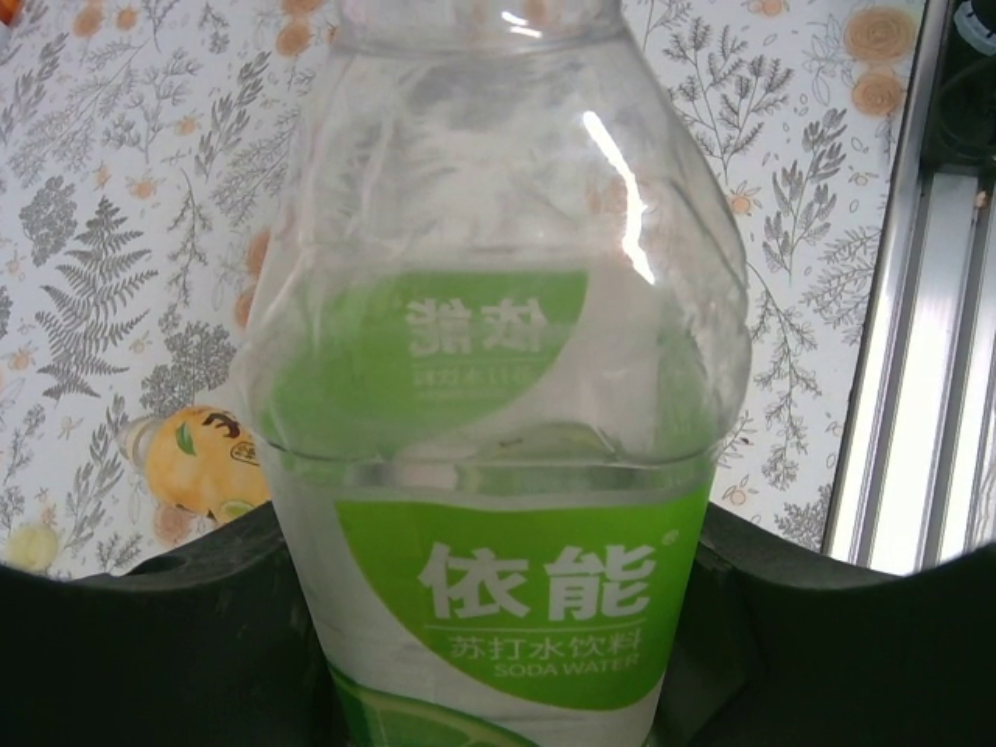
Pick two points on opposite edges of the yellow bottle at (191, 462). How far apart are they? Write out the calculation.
True size ≈ 6.2 cm
Opposite edges: (176, 413), (208, 515)
Apparent size = √((208 - 176)² + (515 - 413)²) = 107 px
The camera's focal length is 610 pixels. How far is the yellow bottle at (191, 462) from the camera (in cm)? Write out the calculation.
Distance = focal length × true size / apparent size = 610 × 6.2 / 107 = 35.3 cm
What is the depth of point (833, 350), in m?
0.332
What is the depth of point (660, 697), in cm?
9.0
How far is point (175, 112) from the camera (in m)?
0.470
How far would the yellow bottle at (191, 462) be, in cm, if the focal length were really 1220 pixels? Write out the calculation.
Distance = focal length × true size / apparent size = 1220 × 6.2 / 107 = 70.7 cm
